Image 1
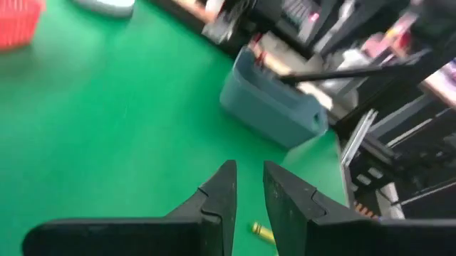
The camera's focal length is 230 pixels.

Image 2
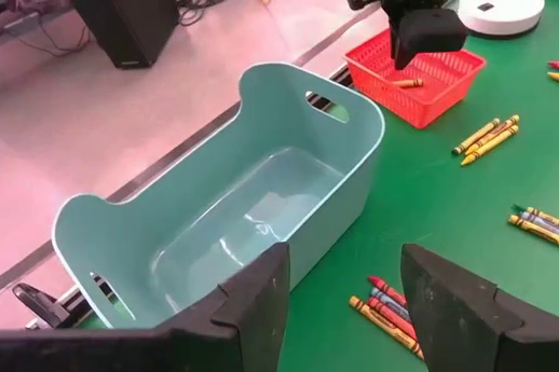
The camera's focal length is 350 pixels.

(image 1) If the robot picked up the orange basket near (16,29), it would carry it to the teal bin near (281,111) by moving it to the right in the frame.
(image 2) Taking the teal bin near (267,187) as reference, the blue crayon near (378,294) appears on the right side in the photo.
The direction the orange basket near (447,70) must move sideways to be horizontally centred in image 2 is left.
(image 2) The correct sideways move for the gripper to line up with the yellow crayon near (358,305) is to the right.
